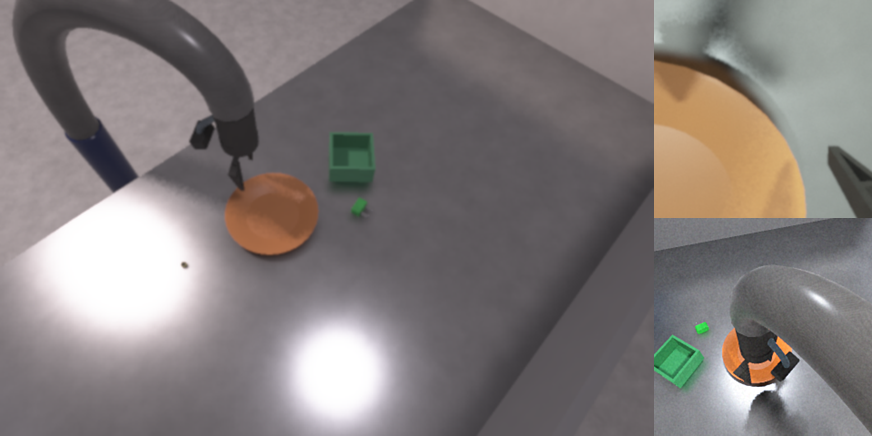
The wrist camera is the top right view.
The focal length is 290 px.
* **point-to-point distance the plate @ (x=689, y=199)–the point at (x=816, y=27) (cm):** 14.4
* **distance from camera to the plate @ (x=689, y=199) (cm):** 20.4
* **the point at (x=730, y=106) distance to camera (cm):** 17.0
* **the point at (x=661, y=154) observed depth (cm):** 18.9
